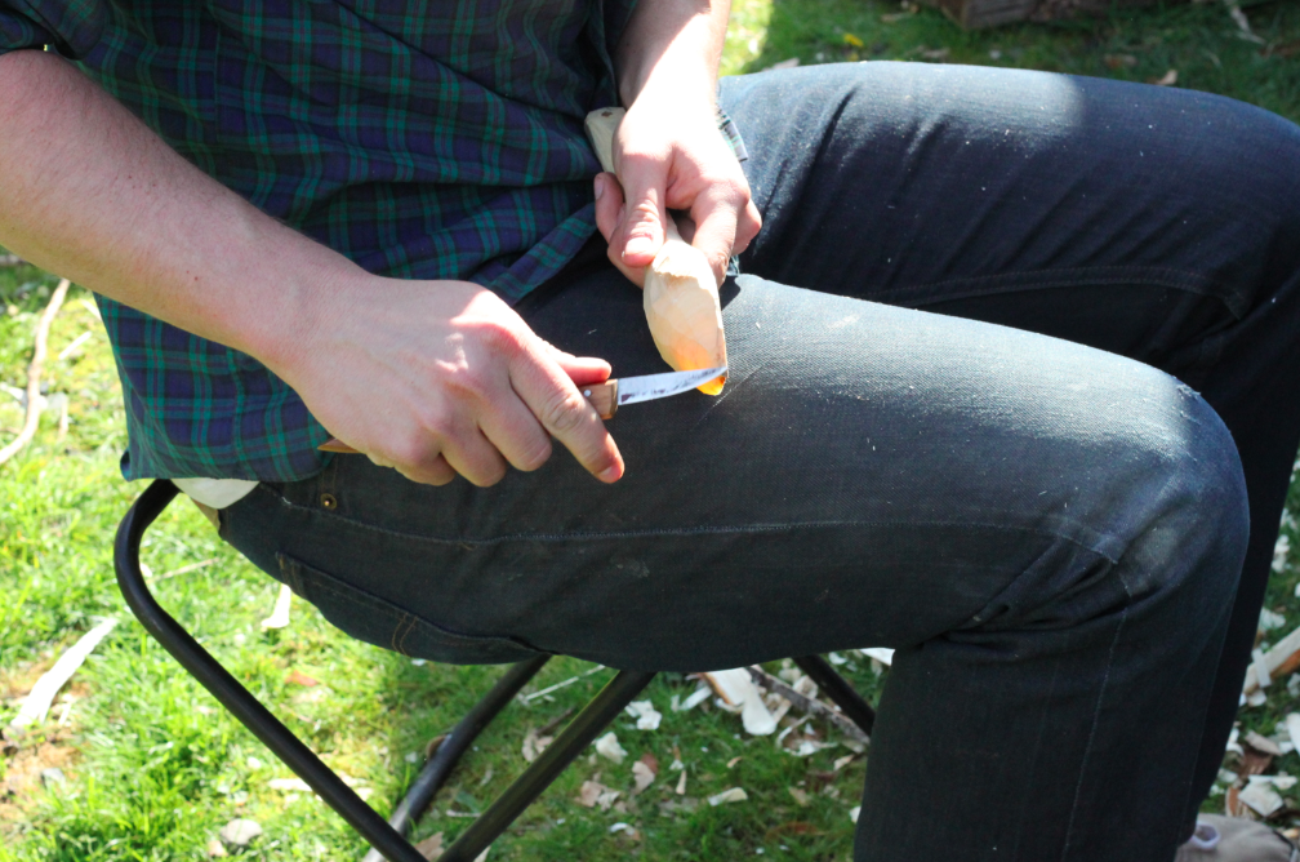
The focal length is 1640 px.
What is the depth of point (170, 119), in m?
0.701
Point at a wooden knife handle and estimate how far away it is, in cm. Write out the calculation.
Location: (592, 394)
Endpoints: (319, 449), (618, 394)
Span in the image = sqrt((618 - 319)**2 + (449 - 394)**2) = 304 px
Real span ~ 12.3 cm
Depth = focal length * real span / span in the image = 1640 * 12.3 / 304 = 66.4 cm
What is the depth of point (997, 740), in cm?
65.8
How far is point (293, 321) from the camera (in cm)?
64.5
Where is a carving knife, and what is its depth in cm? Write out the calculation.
Location: (613, 392)
Endpoints: (320, 448), (725, 369)
Span in the image = sqrt((725 - 320)**2 + (448 - 369)**2) = 413 px
Real span ~ 16.8 cm
Depth = focal length * real span / span in the image = 1640 * 16.8 / 413 = 66.7 cm
